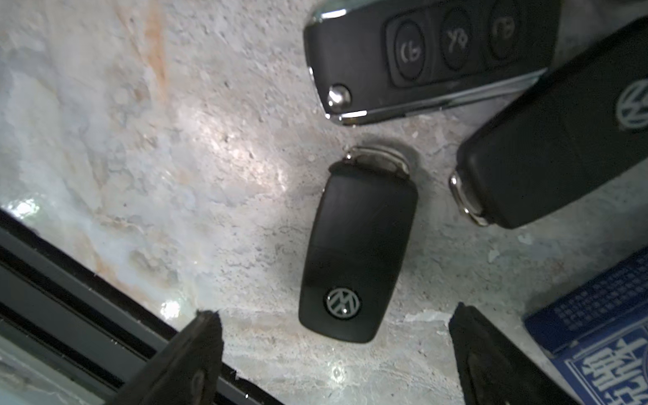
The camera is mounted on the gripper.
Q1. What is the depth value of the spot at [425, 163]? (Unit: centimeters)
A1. It's 10.7 centimeters away.

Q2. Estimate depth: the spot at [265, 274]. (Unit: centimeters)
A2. It's roughly 12.2 centimeters from the lens.

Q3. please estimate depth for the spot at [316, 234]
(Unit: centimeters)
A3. I'd estimate 10.1 centimeters.

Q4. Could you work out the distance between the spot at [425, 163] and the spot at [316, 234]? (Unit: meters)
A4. 0.049 meters or so.

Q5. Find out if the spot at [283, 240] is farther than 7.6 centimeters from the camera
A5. Yep

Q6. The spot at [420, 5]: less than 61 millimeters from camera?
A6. Nope

